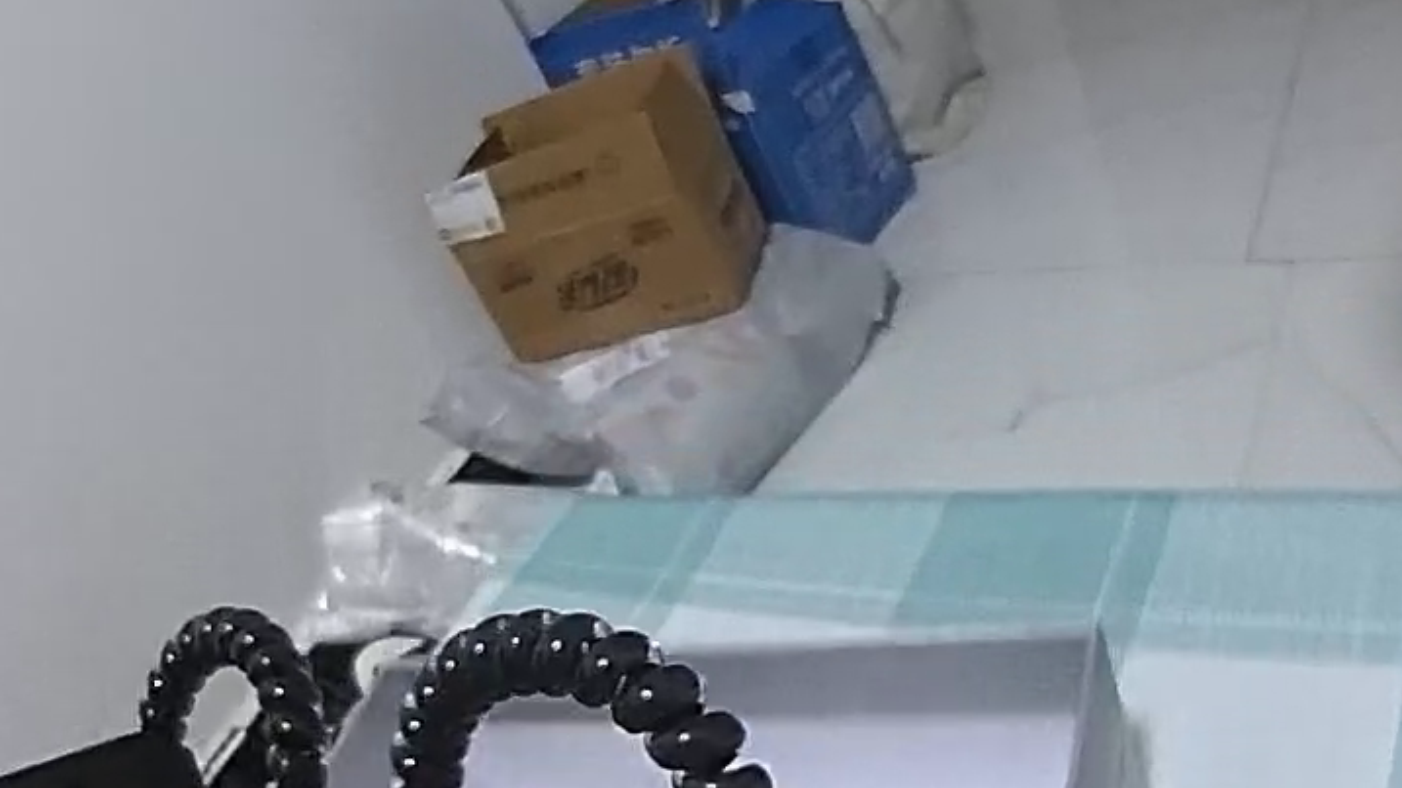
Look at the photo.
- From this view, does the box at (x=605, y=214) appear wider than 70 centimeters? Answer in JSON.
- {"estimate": false}
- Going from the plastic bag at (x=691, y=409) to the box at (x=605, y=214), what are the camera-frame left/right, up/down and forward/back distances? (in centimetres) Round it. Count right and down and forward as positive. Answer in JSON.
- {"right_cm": -8, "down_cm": -19, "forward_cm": 2}
